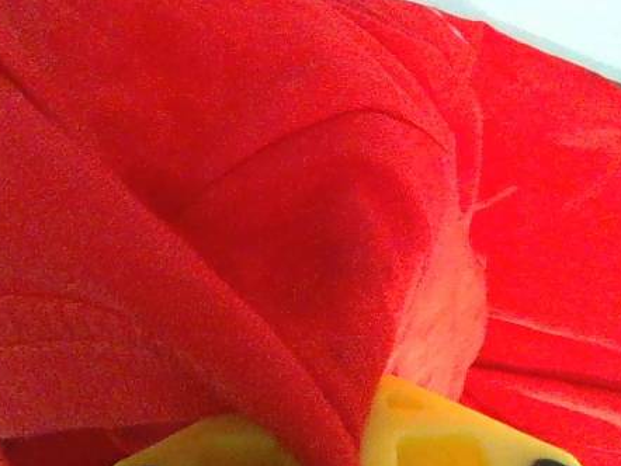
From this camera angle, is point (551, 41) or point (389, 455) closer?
point (389, 455)

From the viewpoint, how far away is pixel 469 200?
0.773ft

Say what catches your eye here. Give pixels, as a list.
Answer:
- t-shirt (167, 143)

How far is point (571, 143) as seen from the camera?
0.765 feet

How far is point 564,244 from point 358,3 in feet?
0.46

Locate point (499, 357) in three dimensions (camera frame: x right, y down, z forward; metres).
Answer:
(0.085, 0.056, 0.247)

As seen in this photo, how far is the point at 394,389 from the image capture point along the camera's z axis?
0.275ft

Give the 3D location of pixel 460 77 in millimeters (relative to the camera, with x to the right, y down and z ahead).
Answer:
(64, -66, 228)

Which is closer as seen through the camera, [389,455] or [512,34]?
[389,455]

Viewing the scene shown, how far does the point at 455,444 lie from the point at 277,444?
0.02m

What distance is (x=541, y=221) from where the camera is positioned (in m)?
0.24

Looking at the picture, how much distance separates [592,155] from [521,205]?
3.8 centimetres

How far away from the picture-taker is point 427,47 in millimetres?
222

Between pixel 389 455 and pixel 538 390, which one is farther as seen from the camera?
pixel 538 390

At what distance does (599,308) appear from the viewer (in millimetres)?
244

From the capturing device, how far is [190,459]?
68 mm

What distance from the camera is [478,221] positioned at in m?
0.24

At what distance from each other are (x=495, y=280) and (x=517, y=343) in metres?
0.03
